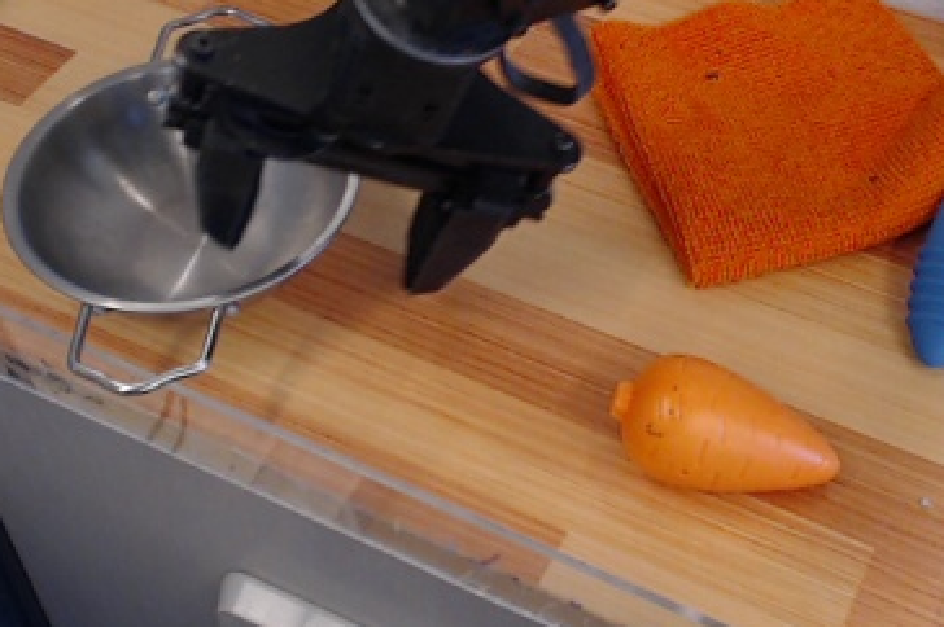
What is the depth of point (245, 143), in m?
0.39
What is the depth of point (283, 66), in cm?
38.3
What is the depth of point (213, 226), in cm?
41.7
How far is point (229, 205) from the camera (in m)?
0.41
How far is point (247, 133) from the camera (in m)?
0.39
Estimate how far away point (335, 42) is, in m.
0.39
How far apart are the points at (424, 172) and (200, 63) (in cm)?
6.4
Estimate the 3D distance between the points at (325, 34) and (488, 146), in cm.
4.9
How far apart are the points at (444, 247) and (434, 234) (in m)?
0.006
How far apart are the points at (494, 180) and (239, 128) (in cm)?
6.5
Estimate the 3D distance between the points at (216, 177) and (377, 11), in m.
0.08
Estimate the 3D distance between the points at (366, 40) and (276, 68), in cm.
3.8
